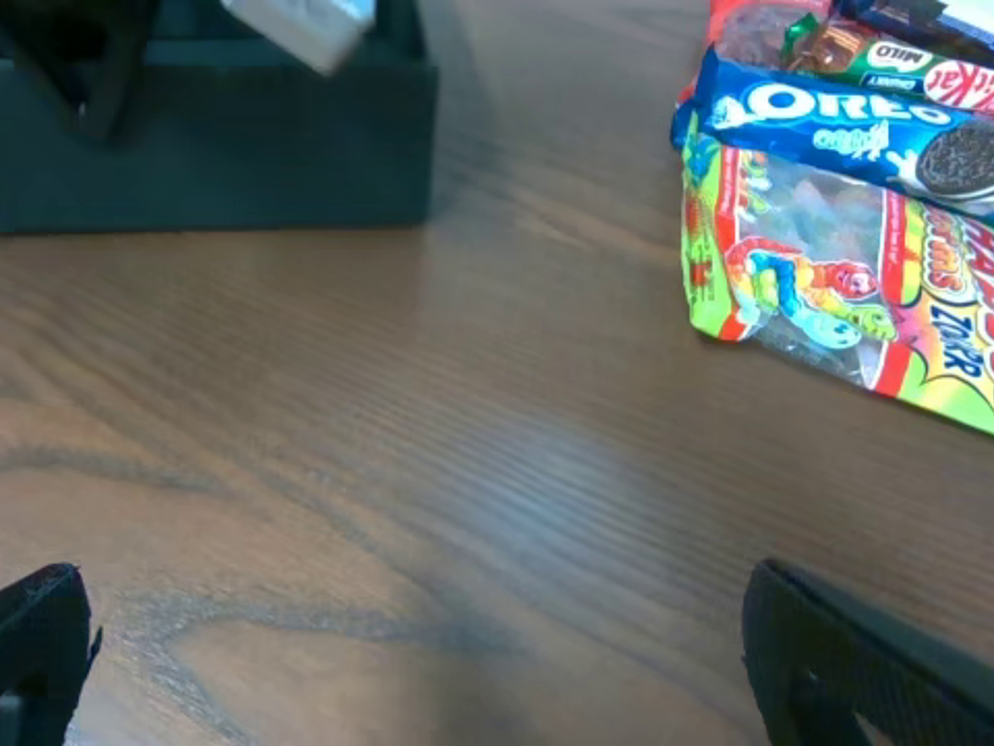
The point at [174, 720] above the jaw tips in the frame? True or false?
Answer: False.
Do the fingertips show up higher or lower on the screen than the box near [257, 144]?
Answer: The fingertips are lower in the image.
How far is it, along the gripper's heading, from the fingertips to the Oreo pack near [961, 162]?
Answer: Around 242 millimetres forward.
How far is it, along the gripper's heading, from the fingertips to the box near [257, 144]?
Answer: Around 208 millimetres forward.
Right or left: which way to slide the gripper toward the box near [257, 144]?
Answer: Left, I think.
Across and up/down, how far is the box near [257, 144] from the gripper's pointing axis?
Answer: Move the gripper 60 millimetres left and 42 millimetres up.
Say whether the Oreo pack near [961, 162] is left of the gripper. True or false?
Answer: False
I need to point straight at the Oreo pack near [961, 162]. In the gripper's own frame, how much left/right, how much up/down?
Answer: You'd move 249 millimetres right and 32 millimetres up.
